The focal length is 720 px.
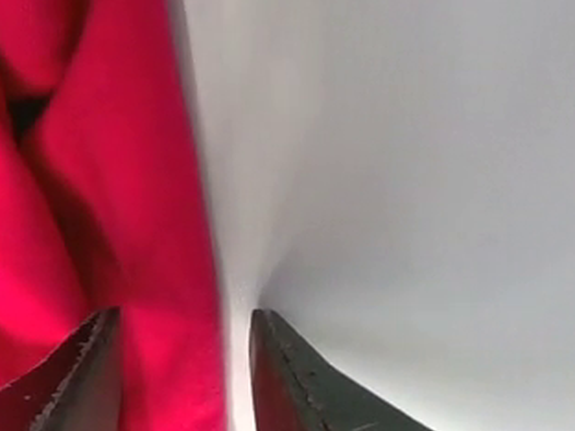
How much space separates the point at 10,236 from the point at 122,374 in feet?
0.14

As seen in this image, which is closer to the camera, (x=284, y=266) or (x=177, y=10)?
(x=177, y=10)

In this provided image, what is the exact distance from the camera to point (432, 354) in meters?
0.14

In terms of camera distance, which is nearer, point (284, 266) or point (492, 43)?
point (492, 43)

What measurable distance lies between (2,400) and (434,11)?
7.9 centimetres

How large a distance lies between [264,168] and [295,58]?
0.02m

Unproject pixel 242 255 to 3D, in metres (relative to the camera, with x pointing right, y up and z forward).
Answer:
(-0.009, -0.008, 0.146)

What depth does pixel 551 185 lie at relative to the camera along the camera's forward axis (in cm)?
11.0

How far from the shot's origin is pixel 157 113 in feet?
0.41

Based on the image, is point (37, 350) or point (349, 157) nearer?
point (349, 157)

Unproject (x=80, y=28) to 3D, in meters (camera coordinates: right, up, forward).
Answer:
(-0.034, 0.031, 0.115)

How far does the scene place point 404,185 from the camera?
12.1 cm

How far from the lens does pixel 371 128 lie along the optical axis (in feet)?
0.39

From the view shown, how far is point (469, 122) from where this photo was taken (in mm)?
110

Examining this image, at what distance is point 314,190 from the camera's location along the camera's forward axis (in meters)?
0.13

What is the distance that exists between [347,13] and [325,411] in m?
0.06

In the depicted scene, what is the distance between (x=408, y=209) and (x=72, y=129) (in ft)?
0.20

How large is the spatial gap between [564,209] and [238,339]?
7.7cm

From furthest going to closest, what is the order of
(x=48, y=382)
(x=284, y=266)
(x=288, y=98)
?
(x=284, y=266)
(x=288, y=98)
(x=48, y=382)

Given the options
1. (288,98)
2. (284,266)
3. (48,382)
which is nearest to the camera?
(48,382)

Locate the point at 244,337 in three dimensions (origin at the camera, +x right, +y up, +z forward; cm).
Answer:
(-1.0, -2.7, 16.0)

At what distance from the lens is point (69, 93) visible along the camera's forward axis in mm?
120

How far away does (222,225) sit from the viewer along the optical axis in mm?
144
